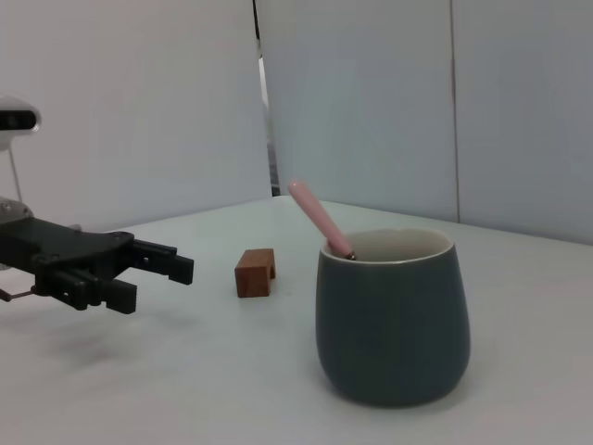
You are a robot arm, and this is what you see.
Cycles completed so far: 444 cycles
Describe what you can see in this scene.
A dark grey-green cup stands on the right with a pink stick-like object leaning out of it. A small brown block sits behind it and to the left. Black gripper jaws reach in from the left edge, and plain pale panels stand in the background.
What's the z-distance of pixel (x=484, y=145) from the camera in centimeters? Round it. Don't use digits.
sixty-seven centimetres
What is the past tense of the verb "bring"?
The past tense of "bring" is "brought".
Estimate the true distance between the point located at (x=320, y=219) and pixel (x=143, y=143). Give it in centimeters. Round it. Don't use digits.
sixty-one centimetres
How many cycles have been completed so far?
So far, 444 cycles have been completed.
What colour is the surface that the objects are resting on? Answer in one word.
White
Determine the additional camera distance of pixel (x=66, y=213) over pixel (x=205, y=416). Give it in centimeters. Round it. Don't use digits.
fifty-one centimetres
How far from pixel (x=484, y=145) is pixel (x=44, y=325) in centimeters? Round it. Don't use digits.
fifty-one centimetres
